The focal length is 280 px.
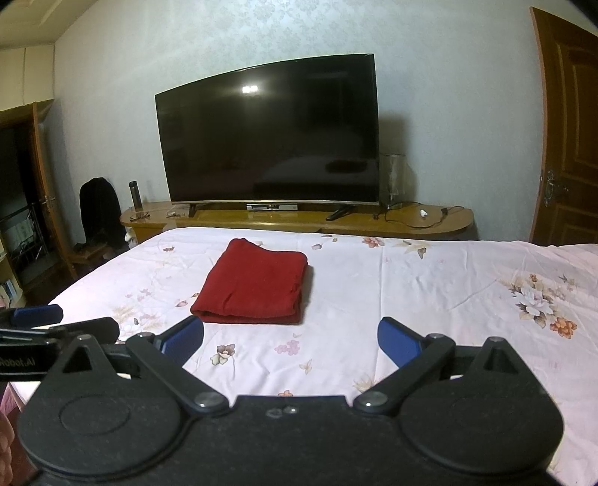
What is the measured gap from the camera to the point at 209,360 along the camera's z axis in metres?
0.423

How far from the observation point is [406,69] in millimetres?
1073

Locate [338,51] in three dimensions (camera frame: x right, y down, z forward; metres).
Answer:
(0.220, -1.042, 1.123)

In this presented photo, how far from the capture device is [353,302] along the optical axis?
548 millimetres

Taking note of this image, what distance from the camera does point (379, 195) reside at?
119.0 cm

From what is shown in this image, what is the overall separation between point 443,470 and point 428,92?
1.501 m

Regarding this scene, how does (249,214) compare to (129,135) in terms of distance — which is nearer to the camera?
(249,214)

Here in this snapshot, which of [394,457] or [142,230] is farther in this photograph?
[142,230]

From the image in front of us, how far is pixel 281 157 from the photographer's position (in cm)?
122.9

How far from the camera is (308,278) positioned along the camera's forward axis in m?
0.642

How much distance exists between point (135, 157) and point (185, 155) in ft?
2.468

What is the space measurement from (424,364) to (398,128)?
1.428 metres

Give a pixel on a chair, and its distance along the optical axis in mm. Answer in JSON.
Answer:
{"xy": [99, 211], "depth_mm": 1980}

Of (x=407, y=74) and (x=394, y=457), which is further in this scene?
(x=407, y=74)

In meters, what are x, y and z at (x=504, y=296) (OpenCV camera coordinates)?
(0.478, 0.094, 0.497)

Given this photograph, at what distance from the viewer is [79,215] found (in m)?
2.277

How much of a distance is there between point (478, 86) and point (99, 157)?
109.24 inches

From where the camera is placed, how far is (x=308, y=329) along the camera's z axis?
0.485 meters
